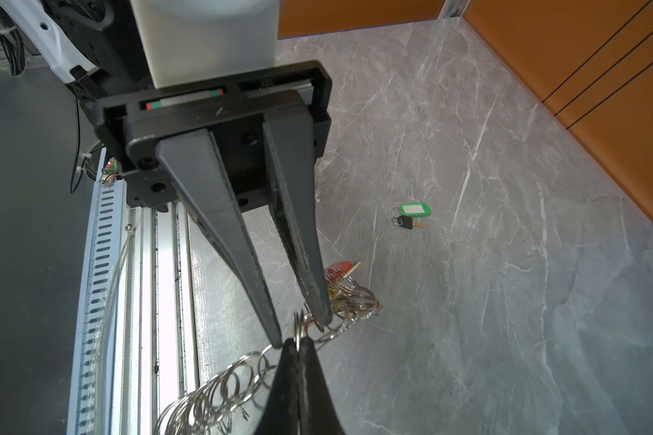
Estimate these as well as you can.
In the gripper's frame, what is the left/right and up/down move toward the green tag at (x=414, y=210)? 0.184 meters right, then 0.084 meters down
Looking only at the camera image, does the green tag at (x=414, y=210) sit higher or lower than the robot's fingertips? Higher
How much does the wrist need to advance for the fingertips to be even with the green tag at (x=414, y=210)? About 0.274 meters
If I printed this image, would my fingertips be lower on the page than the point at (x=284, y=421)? No
